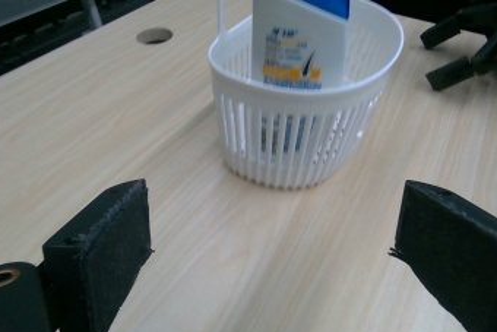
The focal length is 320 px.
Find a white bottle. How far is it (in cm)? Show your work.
Position in the image: (301, 44)
Endpoints: (252, 44), (345, 44)
Apparent span = 345 − 252 = 93 px
Actual span ≈ 5.4 cm
Distance = focal length × actual span ÷ apparent span = 320 × 5.4 ÷ 93 = 18.6 cm
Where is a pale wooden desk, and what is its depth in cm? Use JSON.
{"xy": [44, 132], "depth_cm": 30.7}
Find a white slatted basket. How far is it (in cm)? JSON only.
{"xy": [301, 138], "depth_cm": 21.3}
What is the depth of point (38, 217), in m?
0.245
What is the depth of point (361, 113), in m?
0.214
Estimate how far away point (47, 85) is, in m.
0.356
